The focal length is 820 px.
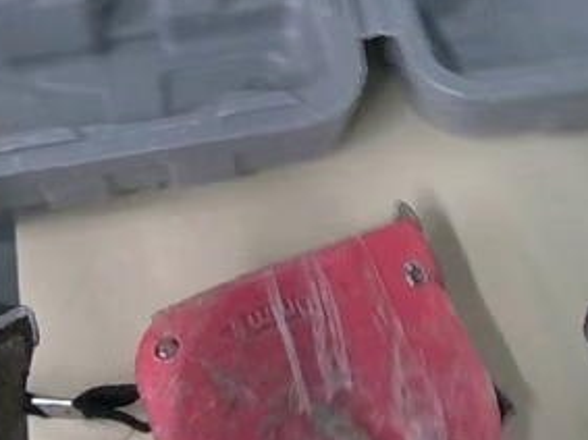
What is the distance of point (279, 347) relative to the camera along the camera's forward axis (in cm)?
13.8

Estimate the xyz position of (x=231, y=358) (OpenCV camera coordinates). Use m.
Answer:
(-0.011, 0.024, 0.138)

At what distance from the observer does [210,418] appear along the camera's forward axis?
13.3 centimetres

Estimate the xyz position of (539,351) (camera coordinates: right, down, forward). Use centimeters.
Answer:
(4.5, 2.5, 15.3)

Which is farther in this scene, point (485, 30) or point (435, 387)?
point (485, 30)

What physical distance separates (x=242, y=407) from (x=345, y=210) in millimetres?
49

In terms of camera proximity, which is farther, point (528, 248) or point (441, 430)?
point (528, 248)

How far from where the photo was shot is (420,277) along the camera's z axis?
14.4cm

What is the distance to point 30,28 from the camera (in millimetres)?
173

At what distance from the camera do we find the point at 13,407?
89 mm

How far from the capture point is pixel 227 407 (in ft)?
0.44

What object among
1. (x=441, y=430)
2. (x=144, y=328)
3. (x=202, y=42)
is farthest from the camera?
(x=202, y=42)

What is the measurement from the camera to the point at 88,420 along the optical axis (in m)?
0.15

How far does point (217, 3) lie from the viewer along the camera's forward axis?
0.573ft

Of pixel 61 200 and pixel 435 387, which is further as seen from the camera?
pixel 61 200

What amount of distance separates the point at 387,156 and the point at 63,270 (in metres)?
0.07

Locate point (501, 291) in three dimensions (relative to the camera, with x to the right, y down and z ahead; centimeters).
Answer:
(3.9, 1.4, 15.8)

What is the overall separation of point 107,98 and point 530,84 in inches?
3.34

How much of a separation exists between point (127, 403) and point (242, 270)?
3.4cm

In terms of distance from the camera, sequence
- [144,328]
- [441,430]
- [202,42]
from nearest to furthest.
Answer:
[441,430] < [144,328] < [202,42]

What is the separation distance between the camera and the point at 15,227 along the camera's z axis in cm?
16.5

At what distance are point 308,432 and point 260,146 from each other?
0.180 ft
